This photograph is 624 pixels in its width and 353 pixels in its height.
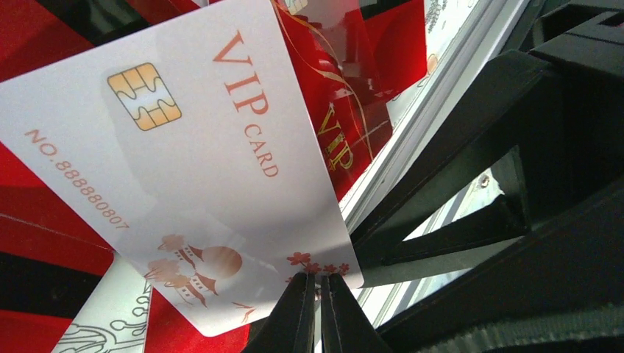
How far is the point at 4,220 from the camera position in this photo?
2.40 inches

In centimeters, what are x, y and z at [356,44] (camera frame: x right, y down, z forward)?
(1.6, -4.8, 11.7)

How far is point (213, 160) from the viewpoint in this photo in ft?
0.23

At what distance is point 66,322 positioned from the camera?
0.239ft

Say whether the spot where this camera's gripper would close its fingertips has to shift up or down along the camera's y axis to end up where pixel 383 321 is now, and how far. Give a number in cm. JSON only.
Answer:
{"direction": "down", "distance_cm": 5.2}

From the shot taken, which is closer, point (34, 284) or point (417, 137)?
point (34, 284)

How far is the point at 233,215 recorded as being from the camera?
78mm

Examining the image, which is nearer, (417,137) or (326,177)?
(326,177)

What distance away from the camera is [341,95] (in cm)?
11.7

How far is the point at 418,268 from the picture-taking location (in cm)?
10.5

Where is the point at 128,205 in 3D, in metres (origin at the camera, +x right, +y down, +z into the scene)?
(-0.041, 0.007, 0.070)

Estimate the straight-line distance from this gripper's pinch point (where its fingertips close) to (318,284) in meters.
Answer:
0.002

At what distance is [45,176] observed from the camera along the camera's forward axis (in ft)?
0.20

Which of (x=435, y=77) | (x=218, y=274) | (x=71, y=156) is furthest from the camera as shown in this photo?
(x=435, y=77)

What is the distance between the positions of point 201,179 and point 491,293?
6.2 centimetres

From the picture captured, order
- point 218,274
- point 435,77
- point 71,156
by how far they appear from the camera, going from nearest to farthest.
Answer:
point 71,156 < point 218,274 < point 435,77

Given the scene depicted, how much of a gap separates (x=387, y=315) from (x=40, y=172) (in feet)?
0.59

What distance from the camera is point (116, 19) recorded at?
0.07 metres

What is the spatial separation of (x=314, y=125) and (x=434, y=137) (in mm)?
40

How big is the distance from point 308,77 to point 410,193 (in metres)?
0.05

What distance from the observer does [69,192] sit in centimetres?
6.5

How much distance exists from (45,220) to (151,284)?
3.0 centimetres

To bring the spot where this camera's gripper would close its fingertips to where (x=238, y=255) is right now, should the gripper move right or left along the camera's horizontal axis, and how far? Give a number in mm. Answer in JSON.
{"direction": "left", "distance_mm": 22}

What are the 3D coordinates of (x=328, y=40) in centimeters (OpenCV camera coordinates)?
(0.5, -4.5, 10.7)

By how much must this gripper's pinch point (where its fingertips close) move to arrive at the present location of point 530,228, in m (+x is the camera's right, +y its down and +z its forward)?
(0.067, -0.018, 0.005)

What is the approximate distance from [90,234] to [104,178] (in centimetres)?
1.6

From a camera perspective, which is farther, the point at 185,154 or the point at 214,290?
the point at 214,290
